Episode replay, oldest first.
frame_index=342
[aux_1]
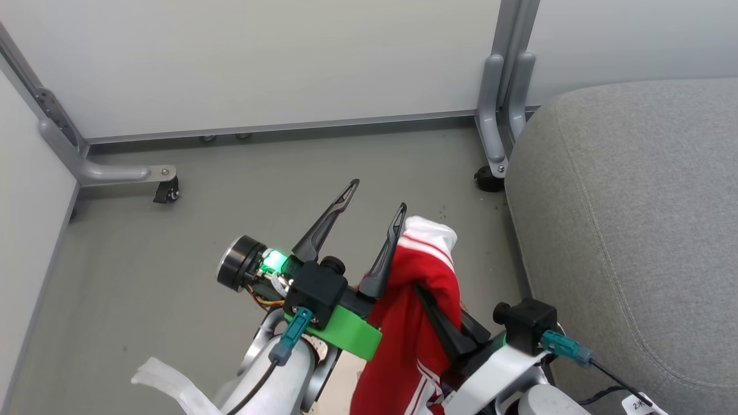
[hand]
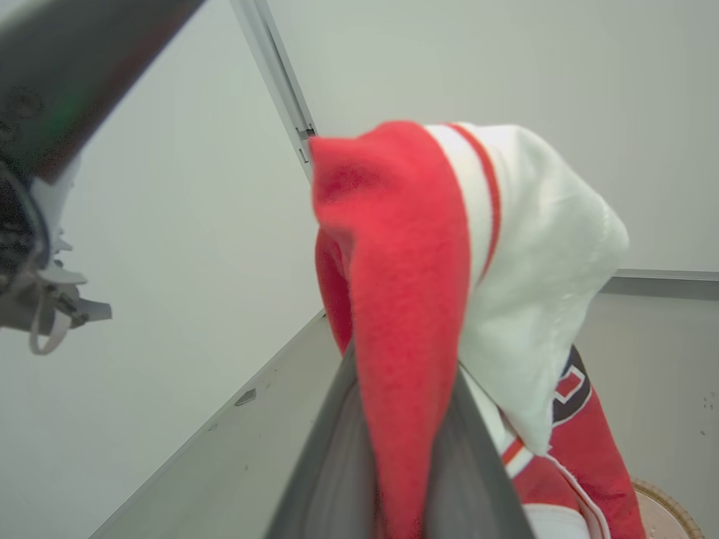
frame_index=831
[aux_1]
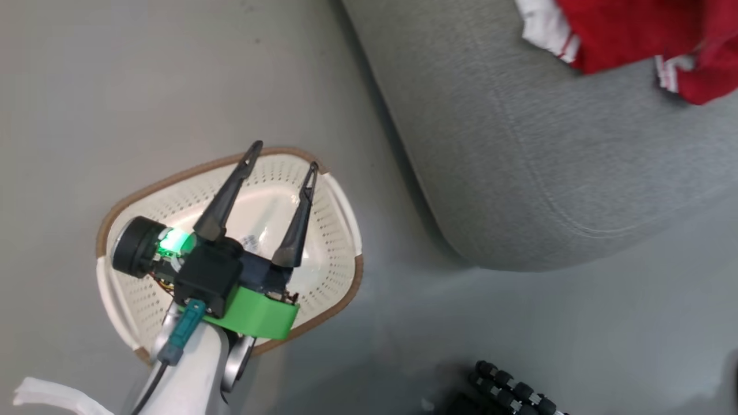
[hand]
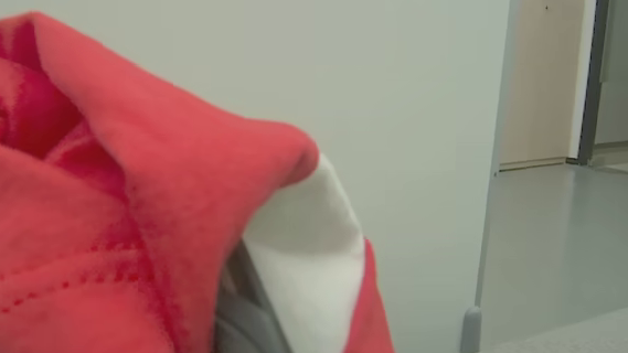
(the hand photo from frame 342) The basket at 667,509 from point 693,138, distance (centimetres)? 54.5 cm
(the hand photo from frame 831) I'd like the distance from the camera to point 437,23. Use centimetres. 94.1 cm
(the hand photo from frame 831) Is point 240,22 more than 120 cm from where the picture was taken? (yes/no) no
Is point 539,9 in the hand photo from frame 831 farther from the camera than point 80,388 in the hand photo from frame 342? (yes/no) yes
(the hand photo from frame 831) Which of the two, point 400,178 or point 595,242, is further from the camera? point 595,242
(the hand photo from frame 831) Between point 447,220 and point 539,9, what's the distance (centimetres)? 314.1 cm
